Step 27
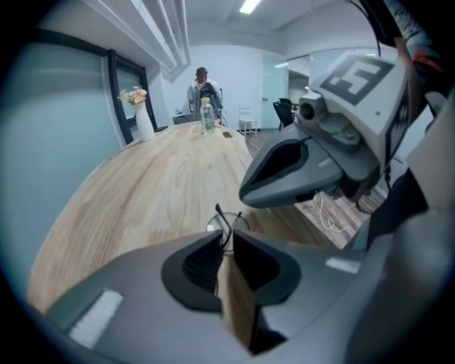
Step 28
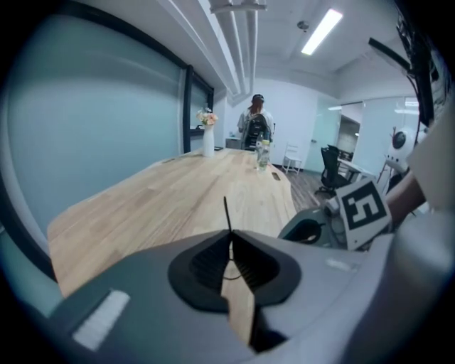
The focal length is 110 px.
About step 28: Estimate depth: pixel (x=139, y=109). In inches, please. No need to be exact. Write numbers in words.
twenty-five inches
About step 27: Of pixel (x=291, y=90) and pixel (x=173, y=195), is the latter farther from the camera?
no
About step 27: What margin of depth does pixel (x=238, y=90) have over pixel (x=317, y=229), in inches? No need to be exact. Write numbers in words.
ninety-five inches
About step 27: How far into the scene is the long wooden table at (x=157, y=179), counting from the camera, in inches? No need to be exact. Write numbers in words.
nine inches
